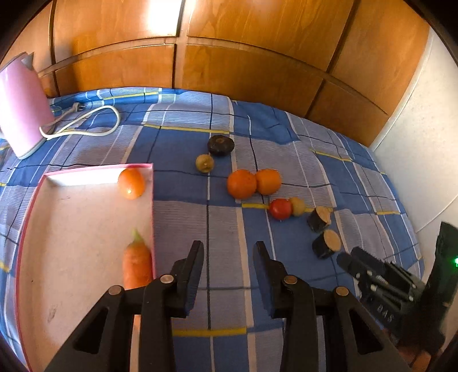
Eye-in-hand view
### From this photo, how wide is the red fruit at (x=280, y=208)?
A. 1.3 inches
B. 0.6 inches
A.

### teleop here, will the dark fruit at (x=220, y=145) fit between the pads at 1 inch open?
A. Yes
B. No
B.

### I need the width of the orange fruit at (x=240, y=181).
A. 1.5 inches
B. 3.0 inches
A.

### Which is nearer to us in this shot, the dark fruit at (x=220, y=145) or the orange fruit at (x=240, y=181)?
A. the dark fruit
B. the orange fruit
B.

